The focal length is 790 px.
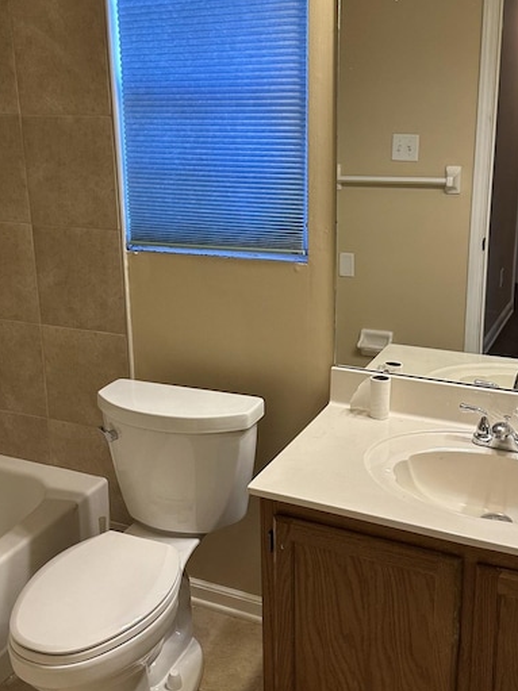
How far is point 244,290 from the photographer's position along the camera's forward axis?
2.21 metres

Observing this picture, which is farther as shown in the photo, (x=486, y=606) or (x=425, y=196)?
(x=425, y=196)

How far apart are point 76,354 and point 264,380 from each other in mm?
649

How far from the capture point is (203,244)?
2226mm

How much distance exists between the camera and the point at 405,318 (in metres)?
2.04

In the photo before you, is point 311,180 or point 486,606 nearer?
point 486,606

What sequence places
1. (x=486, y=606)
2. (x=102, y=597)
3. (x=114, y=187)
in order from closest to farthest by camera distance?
(x=486, y=606) < (x=102, y=597) < (x=114, y=187)

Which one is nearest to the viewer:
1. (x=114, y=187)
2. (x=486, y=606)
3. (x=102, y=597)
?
(x=486, y=606)

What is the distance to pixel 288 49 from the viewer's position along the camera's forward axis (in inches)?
77.4

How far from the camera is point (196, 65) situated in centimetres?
209

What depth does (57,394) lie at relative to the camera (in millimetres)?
2592

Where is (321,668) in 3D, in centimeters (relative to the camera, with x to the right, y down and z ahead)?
(14, 71, 178)

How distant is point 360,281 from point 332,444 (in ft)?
1.42

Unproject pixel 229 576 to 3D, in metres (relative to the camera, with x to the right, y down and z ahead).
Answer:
(-0.09, 0.72, 2.53)

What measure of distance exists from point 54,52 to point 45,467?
1309 millimetres

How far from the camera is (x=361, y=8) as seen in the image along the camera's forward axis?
6.10ft

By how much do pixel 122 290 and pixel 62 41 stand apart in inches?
28.9

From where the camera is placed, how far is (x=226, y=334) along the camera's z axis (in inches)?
89.3

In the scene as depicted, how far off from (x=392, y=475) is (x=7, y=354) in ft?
4.72

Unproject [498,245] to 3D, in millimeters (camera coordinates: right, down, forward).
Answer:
(573, -241, 1903)

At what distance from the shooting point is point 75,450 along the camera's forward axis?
2.63 metres

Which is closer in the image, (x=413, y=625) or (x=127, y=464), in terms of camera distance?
(x=413, y=625)

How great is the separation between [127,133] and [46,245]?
1.51 ft
